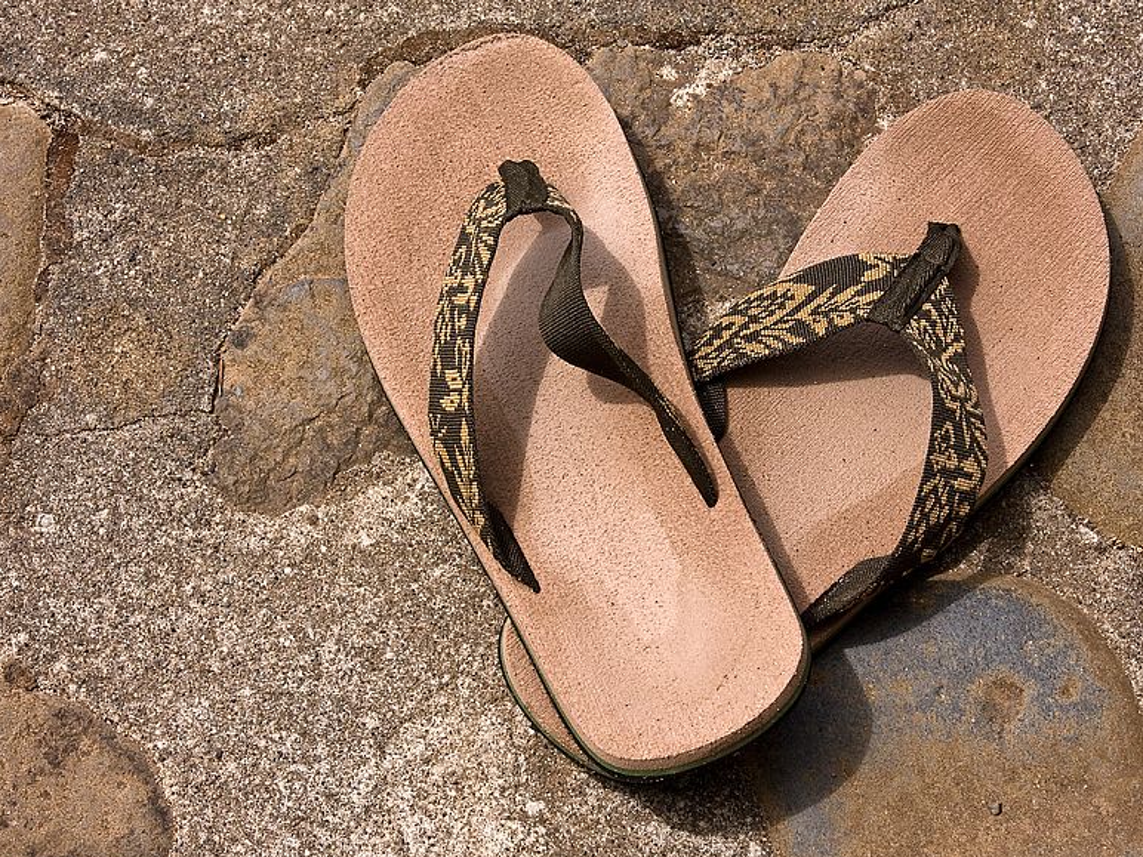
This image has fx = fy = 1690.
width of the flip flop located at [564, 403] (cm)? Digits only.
9.8
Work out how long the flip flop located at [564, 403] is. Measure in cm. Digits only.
26.4
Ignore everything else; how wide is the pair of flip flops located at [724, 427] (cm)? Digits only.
25.4
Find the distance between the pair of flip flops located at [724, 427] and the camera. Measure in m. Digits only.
0.606
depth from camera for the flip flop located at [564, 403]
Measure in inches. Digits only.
23.9
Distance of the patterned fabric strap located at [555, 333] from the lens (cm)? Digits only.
57.4
